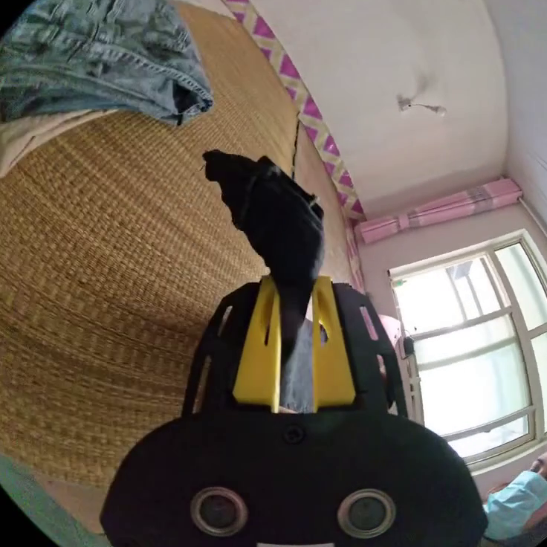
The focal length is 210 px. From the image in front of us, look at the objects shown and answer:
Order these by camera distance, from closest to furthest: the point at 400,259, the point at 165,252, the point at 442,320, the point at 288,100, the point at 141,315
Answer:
the point at 141,315, the point at 165,252, the point at 288,100, the point at 442,320, the point at 400,259

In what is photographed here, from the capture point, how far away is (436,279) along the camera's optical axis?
2051 mm

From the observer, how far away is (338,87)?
1.444m

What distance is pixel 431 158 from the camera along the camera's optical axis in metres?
1.785

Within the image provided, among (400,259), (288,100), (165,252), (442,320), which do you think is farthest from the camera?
(400,259)

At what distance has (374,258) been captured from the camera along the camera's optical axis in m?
2.415

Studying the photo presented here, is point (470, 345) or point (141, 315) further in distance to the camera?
point (470, 345)

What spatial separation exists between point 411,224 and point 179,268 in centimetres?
273.5

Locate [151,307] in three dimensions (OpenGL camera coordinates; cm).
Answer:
(-17.3, -4.7, -27.0)

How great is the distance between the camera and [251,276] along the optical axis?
0.492 metres

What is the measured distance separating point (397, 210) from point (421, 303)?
130.7cm

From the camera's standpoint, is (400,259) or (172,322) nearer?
(172,322)

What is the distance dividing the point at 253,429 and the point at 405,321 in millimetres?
2577

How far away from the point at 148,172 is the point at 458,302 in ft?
9.143

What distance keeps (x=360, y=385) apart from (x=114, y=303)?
0.932 ft

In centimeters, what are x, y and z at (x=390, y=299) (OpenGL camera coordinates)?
(129.9, -30.0, -207.9)

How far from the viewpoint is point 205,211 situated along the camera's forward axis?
0.405 metres

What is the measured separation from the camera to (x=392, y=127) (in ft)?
5.388

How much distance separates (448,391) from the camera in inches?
56.17

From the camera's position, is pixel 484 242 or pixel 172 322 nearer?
pixel 172 322

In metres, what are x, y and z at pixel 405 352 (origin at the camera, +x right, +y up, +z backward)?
(1.292, -0.801, -1.719)

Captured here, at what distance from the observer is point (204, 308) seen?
0.352 meters

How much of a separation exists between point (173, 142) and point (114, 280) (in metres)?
0.300
